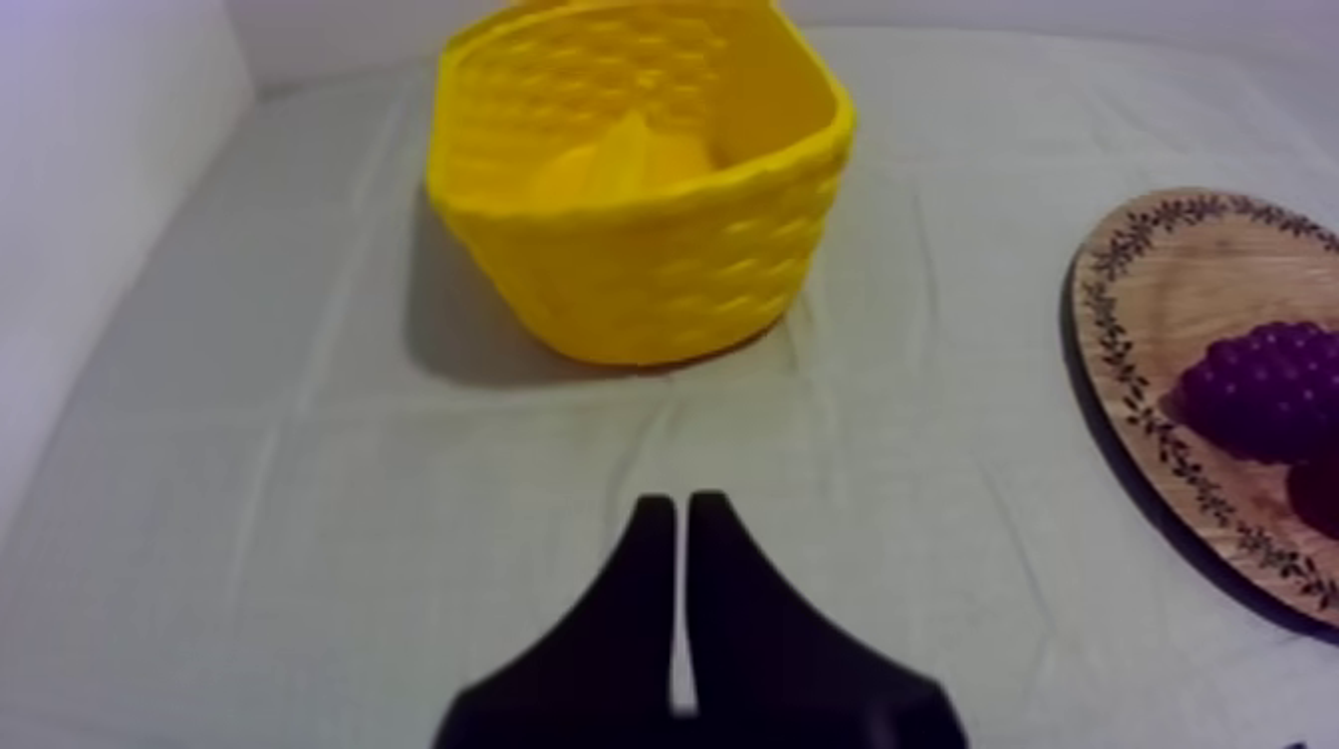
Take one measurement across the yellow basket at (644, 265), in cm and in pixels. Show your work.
True size ≈ 17.9 cm
Opposite edges: (427, 182), (837, 182)
Apparent size = 837 − 427 = 410 px
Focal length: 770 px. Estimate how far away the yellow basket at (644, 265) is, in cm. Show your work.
Depth = focal length × true size ÷ apparent size = 770 × 17.9 ÷ 410 = 33.6 cm
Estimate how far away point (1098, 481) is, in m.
0.32
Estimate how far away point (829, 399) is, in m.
0.37
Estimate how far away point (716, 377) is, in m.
0.38
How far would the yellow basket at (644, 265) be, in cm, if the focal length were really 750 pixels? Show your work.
Depth = focal length × true size ÷ apparent size = 750 × 17.9 ÷ 410 = 32.7 cm
